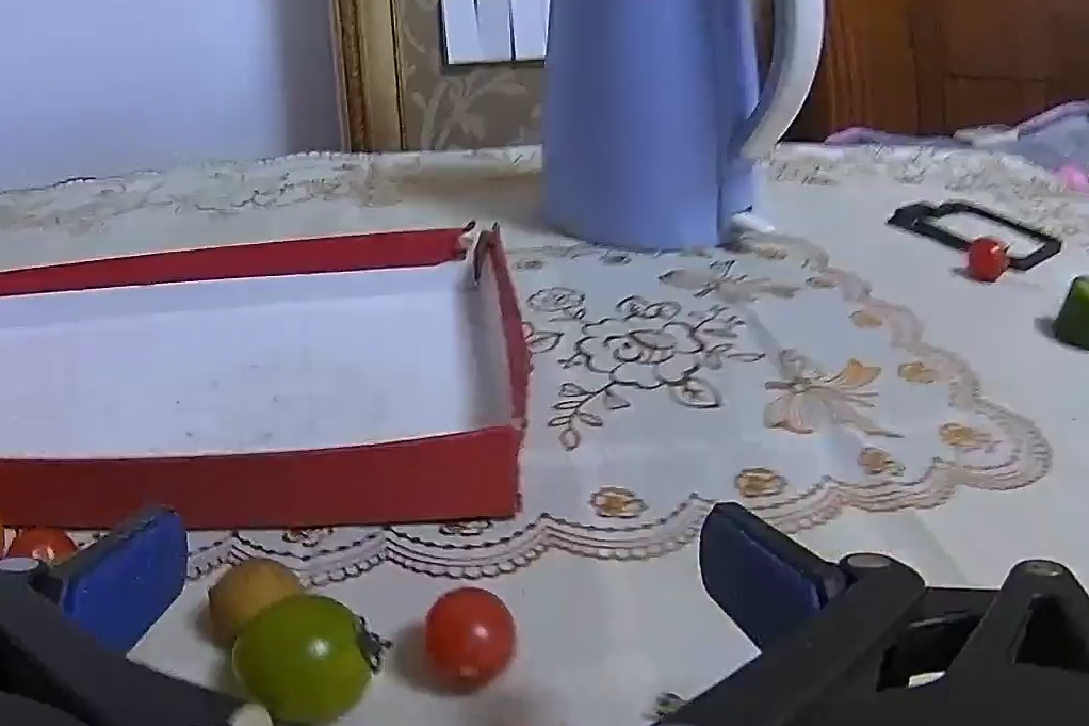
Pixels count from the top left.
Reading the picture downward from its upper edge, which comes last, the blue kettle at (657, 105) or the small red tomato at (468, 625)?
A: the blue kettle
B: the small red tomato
B

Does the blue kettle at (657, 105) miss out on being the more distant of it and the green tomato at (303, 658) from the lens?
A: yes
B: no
B

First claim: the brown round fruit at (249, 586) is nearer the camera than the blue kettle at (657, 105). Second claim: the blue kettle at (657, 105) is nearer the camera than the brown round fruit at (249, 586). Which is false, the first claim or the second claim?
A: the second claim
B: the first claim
A

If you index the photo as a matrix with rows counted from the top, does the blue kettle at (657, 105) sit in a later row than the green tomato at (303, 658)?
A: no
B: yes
A

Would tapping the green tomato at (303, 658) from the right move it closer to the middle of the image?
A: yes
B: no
B

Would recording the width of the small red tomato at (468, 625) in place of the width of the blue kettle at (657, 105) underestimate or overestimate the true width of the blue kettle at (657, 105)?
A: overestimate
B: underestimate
B

